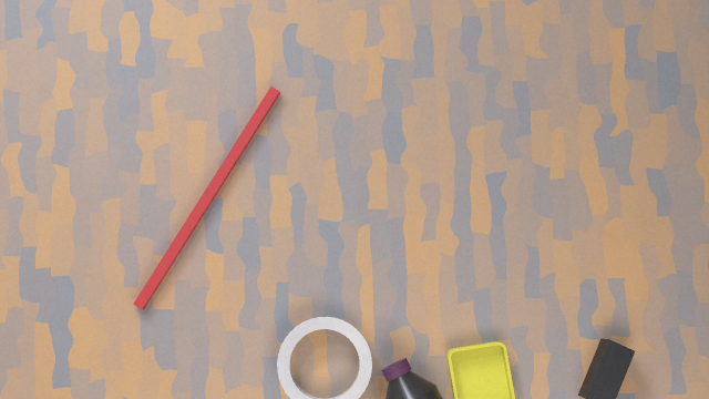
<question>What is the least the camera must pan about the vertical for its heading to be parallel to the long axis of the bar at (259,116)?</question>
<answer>28°.</answer>
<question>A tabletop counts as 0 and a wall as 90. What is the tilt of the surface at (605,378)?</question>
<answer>0°.</answer>
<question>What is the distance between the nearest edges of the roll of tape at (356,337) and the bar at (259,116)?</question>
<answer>15.2 cm.</answer>
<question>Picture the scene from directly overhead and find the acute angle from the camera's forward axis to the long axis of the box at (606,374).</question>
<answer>21°.</answer>
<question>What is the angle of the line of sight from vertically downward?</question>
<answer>7°.</answer>
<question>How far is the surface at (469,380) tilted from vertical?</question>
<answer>90°.</answer>
